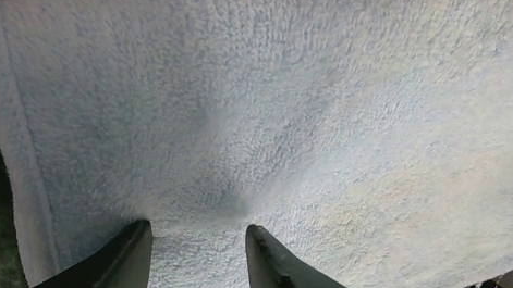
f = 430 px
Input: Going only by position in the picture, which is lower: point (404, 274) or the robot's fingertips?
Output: point (404, 274)
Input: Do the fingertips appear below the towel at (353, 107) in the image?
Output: yes
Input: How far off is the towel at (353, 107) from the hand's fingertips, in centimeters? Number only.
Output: 7.2
